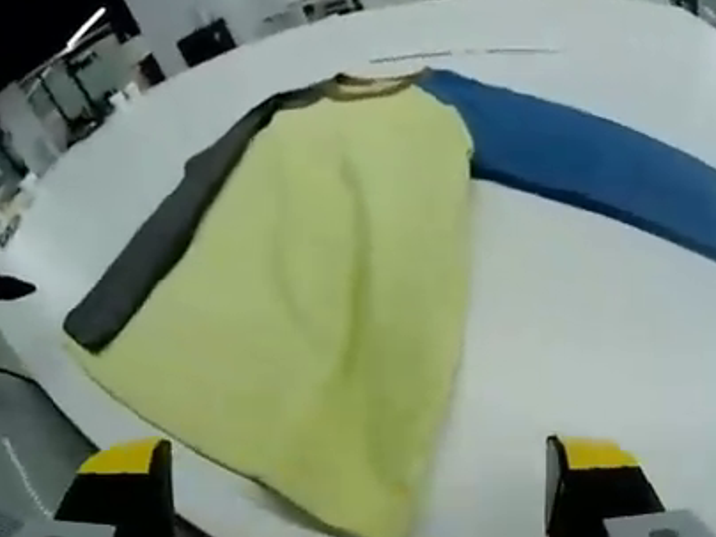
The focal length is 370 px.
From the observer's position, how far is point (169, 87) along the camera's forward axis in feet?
3.637

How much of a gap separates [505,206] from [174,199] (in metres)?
0.315

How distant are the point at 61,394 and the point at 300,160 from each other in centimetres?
30.1

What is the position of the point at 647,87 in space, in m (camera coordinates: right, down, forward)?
(0.313, -0.200, 0.281)

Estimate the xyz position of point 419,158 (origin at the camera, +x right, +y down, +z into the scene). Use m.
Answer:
(0.045, -0.081, 0.266)

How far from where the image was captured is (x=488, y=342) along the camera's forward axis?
16.6cm

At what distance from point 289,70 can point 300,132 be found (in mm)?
337

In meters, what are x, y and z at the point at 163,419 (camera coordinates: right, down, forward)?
(-0.114, 0.088, 0.186)

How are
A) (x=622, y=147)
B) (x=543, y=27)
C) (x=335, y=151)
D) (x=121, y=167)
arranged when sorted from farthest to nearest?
(x=121, y=167)
(x=543, y=27)
(x=335, y=151)
(x=622, y=147)

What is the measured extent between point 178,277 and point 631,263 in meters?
0.313

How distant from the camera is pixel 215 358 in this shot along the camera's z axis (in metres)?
0.207

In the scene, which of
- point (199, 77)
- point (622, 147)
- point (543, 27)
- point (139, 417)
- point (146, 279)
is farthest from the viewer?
point (199, 77)

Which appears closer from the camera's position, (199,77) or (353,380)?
(353,380)

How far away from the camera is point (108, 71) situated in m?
4.727

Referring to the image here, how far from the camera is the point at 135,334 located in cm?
24.6

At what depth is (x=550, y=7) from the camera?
0.569 meters

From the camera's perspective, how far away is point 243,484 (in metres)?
0.150

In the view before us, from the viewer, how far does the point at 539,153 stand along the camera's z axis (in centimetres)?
24.4

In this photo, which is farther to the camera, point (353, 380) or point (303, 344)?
point (303, 344)

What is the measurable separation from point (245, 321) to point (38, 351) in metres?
0.283

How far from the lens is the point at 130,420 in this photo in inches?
7.60

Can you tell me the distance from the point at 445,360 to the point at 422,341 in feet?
0.046

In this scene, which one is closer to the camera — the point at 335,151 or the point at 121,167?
the point at 335,151
